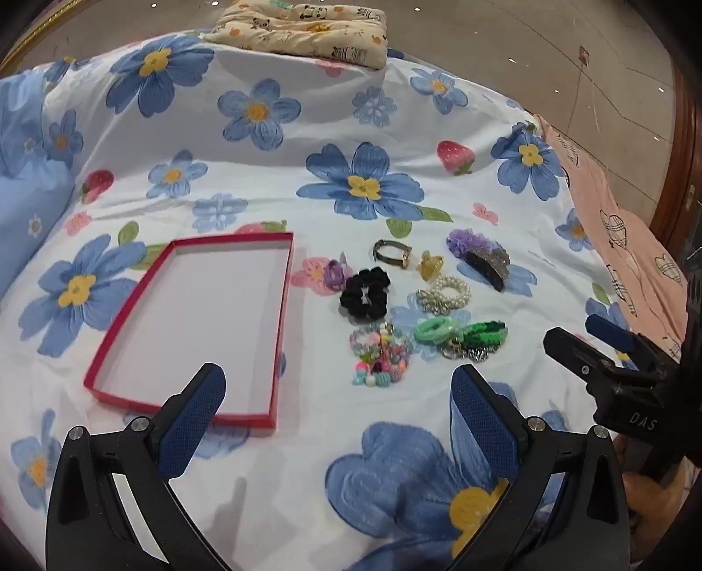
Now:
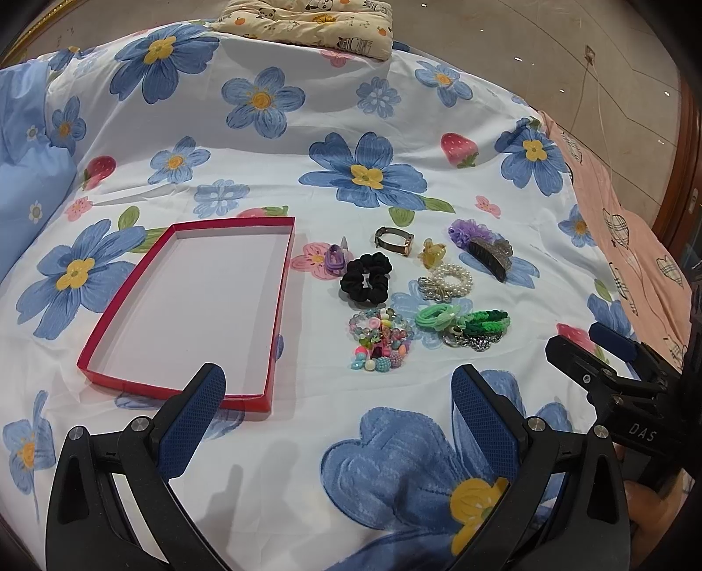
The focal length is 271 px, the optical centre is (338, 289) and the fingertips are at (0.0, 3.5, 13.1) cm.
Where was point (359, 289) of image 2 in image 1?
[359, 305]
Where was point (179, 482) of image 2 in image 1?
[180, 485]
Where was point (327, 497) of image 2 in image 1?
[332, 509]
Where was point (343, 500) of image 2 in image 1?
[348, 512]
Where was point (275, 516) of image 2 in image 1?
[281, 528]
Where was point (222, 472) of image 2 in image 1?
[228, 484]
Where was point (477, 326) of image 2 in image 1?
[475, 338]
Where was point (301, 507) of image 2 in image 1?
[307, 519]
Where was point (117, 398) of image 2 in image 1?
[124, 416]
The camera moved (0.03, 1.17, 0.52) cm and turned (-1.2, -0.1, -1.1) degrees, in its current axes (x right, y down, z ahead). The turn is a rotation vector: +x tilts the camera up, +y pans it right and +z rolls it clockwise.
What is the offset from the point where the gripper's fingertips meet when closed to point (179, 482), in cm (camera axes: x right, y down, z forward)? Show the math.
Same point in image 1: (180, 485)
Lens distortion: too large to triangulate
Depth by eye ≈ 12.7 cm
Right of the camera ≈ -11.0 cm
Down from the camera ≈ 13.4 cm
Offset = (right, down, depth) - fingertips = (-11.0, 13.4, 12.7) - (0.0, 3.5, 13.1) = (-11.0, 9.9, -0.4) cm
If I closed now, would that point be between the fingertips? no
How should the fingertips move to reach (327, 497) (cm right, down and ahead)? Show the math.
Same point in image 1: (332, 509)
Lens distortion: too large to triangulate
Depth by eye ≈ 13.7 cm
Right of the camera ≈ -0.7 cm
Down from the camera ≈ 13.4 cm
Offset = (right, down, depth) - fingertips = (-0.7, 13.4, 13.7) - (0.0, 3.5, 13.1) = (-0.7, 9.9, 0.6) cm
If I closed now, would that point be between the fingertips? no
